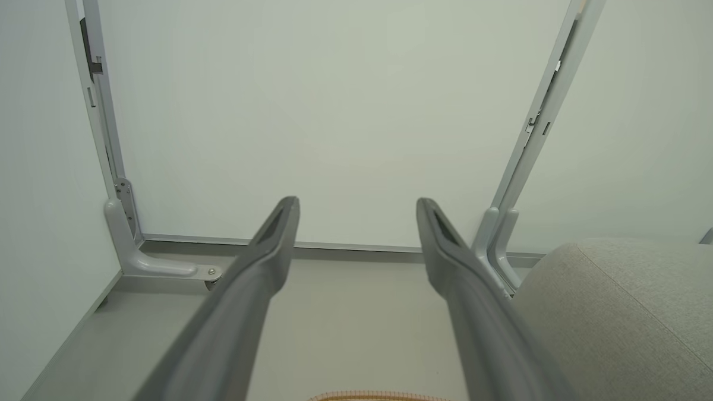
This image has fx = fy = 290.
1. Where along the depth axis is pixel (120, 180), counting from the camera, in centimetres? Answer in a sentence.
Looking through the camera, pixel (120, 180) is about 63.6 centimetres away.
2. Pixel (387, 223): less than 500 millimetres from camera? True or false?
False
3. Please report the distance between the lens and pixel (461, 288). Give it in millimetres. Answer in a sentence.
Looking through the camera, pixel (461, 288) is about 74 millimetres away.
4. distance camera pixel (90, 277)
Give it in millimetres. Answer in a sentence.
From the lens, pixel (90, 277) is about 511 millimetres away.
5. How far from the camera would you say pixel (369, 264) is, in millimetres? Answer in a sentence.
The distance between the lens and pixel (369, 264) is 890 millimetres.
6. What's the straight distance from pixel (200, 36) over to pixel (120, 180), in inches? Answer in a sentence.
The segment joining pixel (200, 36) and pixel (120, 180) has a length of 14.8 inches.
